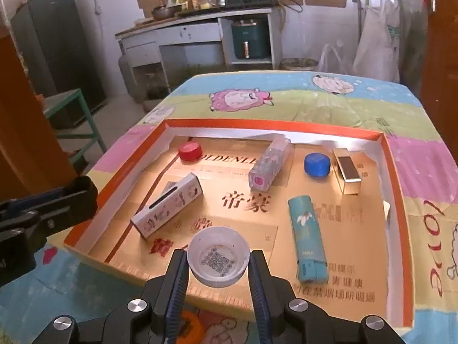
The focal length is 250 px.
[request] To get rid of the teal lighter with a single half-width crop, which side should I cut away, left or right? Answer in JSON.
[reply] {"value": "right"}
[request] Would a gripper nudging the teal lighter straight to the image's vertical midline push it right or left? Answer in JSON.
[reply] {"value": "left"}
